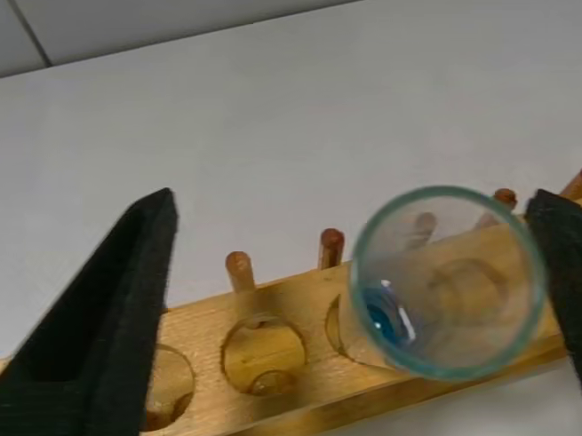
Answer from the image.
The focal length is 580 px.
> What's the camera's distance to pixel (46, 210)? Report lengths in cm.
27.8 cm
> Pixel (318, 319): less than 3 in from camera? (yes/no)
no
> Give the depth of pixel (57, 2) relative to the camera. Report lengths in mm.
290 mm
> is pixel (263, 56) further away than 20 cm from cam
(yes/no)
yes
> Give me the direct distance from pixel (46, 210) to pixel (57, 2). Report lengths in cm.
10.5 cm
